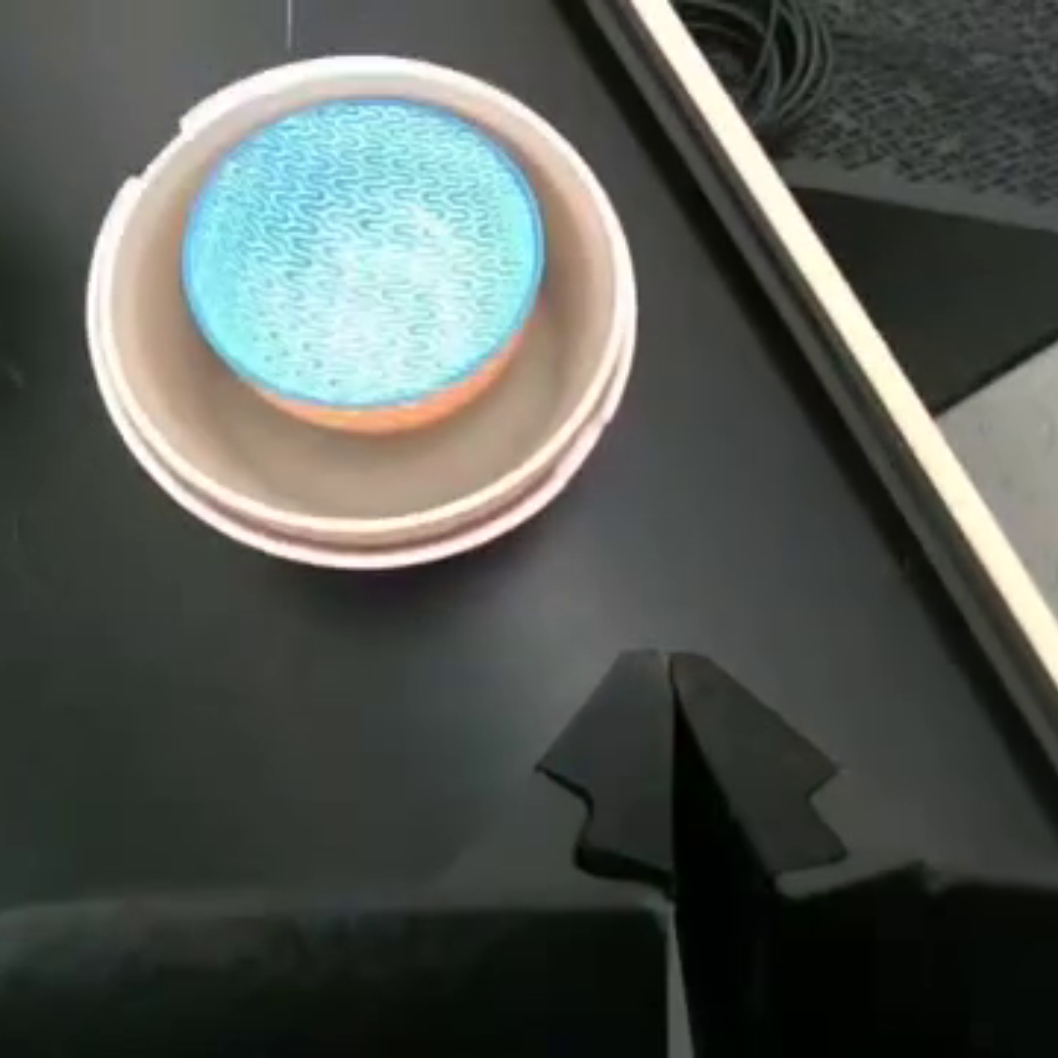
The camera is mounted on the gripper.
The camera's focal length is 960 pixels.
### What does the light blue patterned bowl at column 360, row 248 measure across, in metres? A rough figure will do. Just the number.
0.12

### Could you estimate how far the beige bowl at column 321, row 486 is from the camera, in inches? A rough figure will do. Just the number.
13

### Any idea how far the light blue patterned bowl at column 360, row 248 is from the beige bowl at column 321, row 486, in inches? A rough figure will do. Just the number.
3

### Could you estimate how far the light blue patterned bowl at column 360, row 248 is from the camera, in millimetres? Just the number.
323

